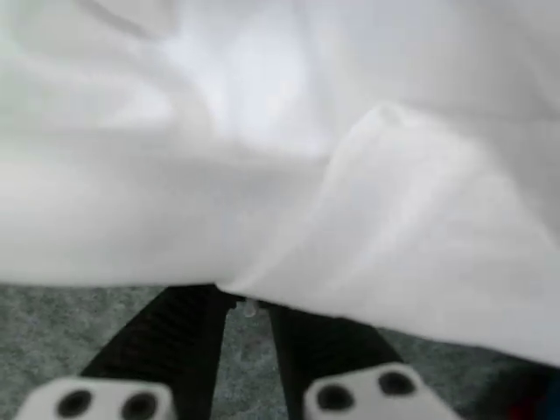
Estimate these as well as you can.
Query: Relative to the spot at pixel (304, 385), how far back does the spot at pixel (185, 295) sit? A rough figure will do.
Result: 4 cm
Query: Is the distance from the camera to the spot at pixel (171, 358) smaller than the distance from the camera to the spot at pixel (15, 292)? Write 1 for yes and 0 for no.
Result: 1
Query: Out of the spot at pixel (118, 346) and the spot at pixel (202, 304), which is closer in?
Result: the spot at pixel (118, 346)
